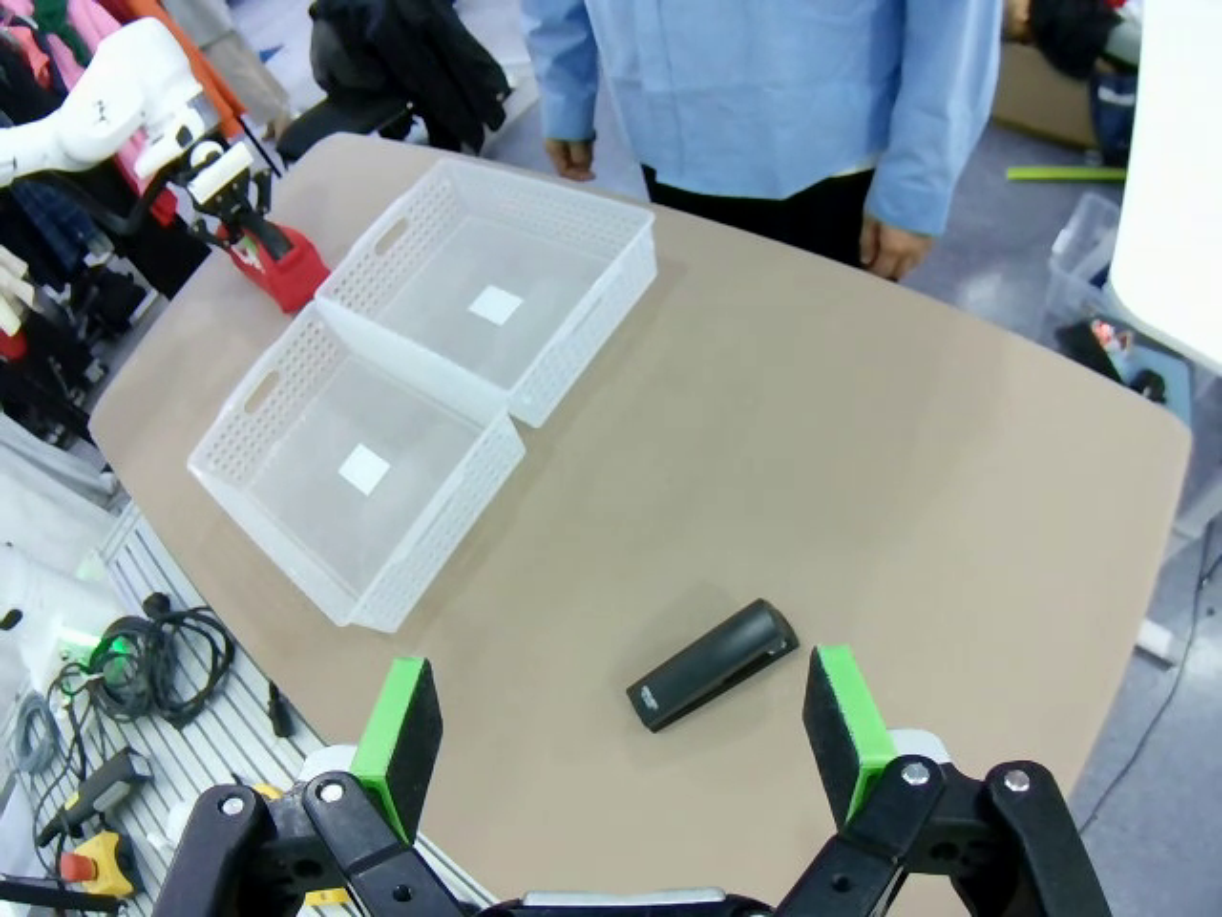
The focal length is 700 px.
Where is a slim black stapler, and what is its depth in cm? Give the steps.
Position in the image: (713, 663)
Opposite edges: (635, 713), (785, 618)
Size in the image = √((785 − 635)² + (713 − 618)²) = 178 px
True size ≈ 11.6 cm
Depth = focal length × true size / size in the image = 700 × 11.6 / 178 = 45.6 cm
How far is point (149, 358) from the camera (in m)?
0.833
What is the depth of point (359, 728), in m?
0.519
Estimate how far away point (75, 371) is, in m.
2.331
